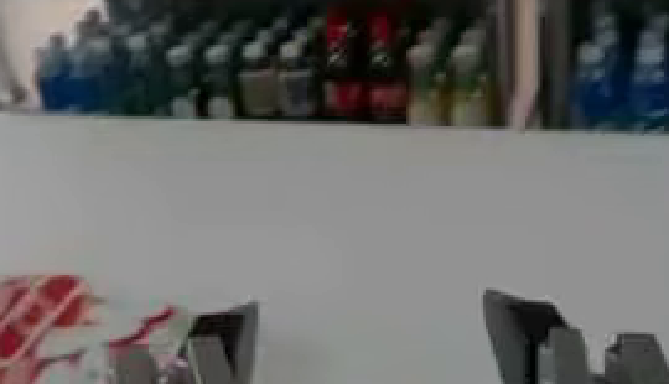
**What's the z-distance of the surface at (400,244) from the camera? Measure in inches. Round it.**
~16 in.

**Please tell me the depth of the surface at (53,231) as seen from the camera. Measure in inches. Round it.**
~18 in.

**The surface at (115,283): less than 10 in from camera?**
Nope.

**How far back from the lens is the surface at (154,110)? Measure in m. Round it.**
~1.47 m.

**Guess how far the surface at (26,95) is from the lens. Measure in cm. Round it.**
~242 cm.

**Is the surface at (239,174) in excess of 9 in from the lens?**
Yep.

